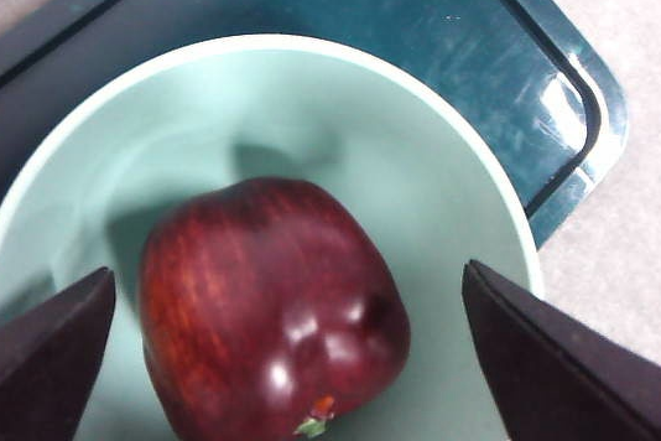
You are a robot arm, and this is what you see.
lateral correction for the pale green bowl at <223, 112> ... Left.
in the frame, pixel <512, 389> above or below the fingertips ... Below.
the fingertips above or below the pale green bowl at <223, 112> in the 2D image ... Below.
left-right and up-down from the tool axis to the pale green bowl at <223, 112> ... Left by 2.0 centimeters and up by 2.4 centimeters.
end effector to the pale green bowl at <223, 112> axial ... 4.7 centimeters.
